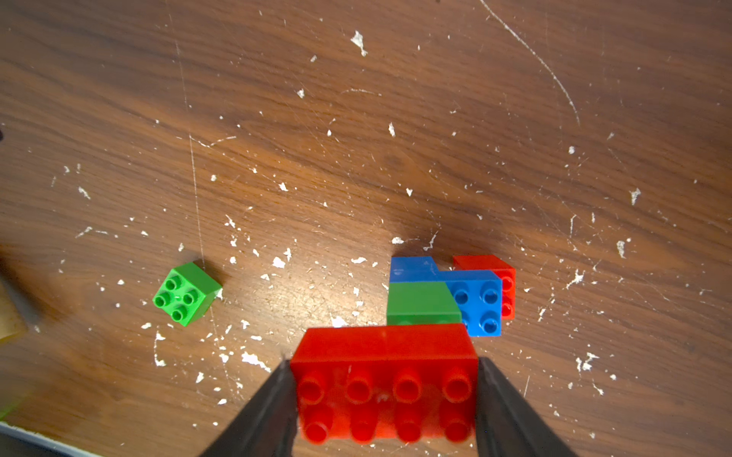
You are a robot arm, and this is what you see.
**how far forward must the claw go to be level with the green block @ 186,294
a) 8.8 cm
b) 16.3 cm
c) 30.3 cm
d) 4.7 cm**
a)

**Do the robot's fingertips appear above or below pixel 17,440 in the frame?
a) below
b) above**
b)

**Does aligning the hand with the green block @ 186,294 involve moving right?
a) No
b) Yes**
a)

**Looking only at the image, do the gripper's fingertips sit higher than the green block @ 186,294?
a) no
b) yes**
a)

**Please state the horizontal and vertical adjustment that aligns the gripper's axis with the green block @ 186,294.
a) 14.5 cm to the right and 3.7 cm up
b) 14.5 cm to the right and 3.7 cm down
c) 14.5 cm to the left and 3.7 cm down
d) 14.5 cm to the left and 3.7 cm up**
c)

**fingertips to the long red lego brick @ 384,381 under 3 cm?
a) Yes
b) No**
a)

